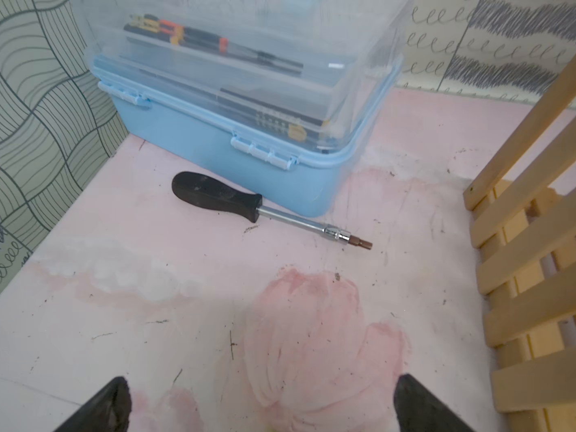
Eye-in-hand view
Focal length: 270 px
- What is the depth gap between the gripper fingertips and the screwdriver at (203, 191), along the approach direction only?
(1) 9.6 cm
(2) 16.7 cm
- 2
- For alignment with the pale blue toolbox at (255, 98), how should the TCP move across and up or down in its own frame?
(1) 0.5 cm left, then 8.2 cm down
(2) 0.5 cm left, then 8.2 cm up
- 2
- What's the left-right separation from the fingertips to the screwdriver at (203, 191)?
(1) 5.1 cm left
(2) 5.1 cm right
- 1
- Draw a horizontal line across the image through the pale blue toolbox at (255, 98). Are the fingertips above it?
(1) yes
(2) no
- 2
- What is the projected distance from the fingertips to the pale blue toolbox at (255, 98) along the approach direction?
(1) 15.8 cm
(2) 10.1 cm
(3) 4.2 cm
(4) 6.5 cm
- 1
